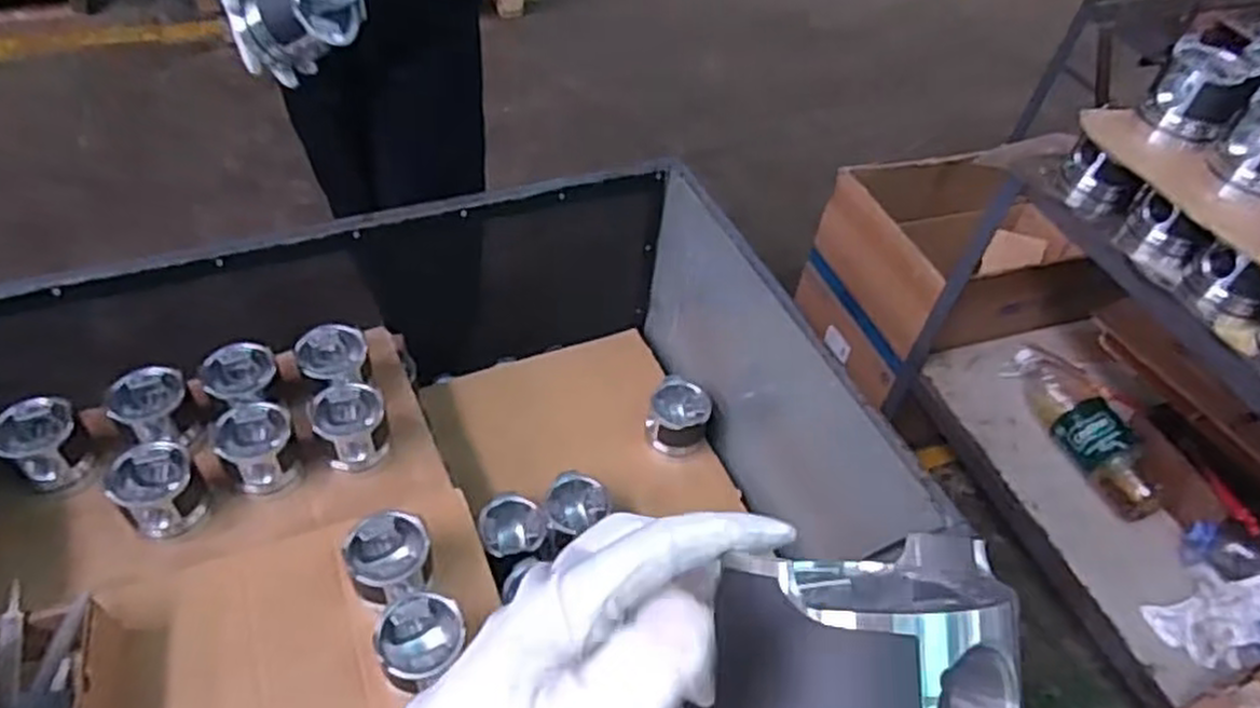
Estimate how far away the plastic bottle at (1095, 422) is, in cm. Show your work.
Opposite edges: (1021, 348), (1156, 511)
True span ≈ 35.1 cm
Span in pixels = √((1156 − 1021)² + (511 − 348)²) = 212 px
Focal length ≈ 810 px
Distance = focal length × true span ÷ span in pixels = 810 × 35.1 ÷ 212 = 134.1 cm
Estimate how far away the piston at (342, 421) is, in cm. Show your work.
Opposite edges: (347, 382), (347, 472)
True span ≈ 12.5 cm
Span in pixels = 472 − 382 = 90 px
Distance = focal length × true span ÷ span in pixels = 810 × 12.5 ÷ 90 = 112.5 cm
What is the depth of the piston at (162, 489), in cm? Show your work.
Opposite edges: (127, 449), (193, 526)
True span ≈ 12.9 cm
Span in pixels = √((193 − 127)² + (526 − 449)²) = 101 px
Distance = focal length × true span ÷ span in pixels = 810 × 12.9 ÷ 101 = 103.5 cm
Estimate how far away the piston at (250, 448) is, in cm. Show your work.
Opposite edges: (255, 402), (255, 495)
True span ≈ 12.6 cm
Span in pixels = 495 − 402 = 93 px
Distance = focal length × true span ÷ span in pixels = 810 × 12.6 ÷ 93 = 109.7 cm
